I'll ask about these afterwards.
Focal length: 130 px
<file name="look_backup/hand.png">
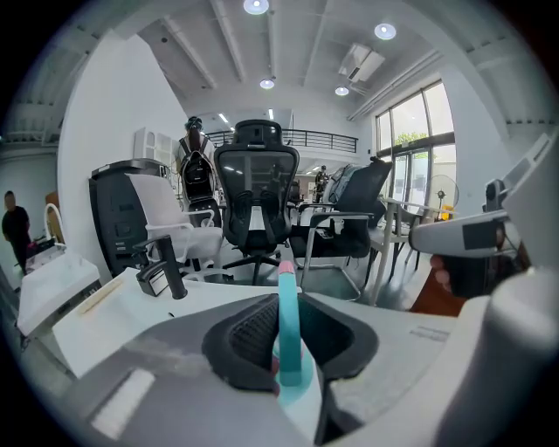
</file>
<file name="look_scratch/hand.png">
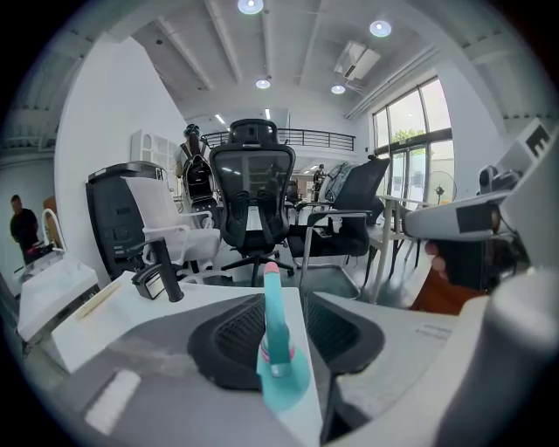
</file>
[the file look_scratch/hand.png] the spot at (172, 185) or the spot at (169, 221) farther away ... The spot at (172, 185)
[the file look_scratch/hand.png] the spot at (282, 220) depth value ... 35.4 in
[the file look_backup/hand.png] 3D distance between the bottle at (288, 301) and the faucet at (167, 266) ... 12.9 in
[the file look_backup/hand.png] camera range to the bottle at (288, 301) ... 3.8 in
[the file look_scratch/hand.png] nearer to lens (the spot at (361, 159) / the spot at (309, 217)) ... The spot at (309, 217)
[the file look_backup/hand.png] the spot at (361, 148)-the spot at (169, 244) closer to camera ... The spot at (169, 244)
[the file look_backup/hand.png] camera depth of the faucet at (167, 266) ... 10.0 in
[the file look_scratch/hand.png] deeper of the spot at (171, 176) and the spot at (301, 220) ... The spot at (171, 176)
